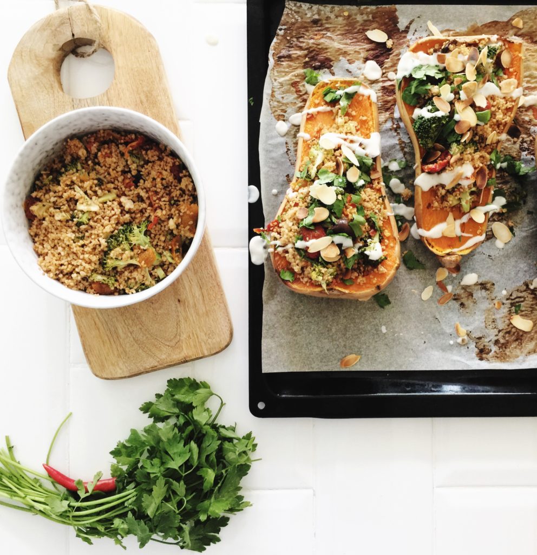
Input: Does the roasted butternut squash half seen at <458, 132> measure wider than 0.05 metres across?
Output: yes
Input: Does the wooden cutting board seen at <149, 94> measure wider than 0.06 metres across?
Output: yes
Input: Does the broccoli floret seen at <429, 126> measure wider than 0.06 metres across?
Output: no
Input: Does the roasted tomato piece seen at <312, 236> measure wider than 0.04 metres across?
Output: no
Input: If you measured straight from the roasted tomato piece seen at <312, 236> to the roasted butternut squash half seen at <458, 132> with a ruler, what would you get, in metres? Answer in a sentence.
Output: It comes to 0.153 metres.
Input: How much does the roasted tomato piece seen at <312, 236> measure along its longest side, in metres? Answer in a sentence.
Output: My estimate is 0.027 metres.
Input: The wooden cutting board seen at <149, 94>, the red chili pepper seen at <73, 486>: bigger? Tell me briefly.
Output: Looks like the wooden cutting board.
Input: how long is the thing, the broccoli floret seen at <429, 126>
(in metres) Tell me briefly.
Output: around 0.037 metres
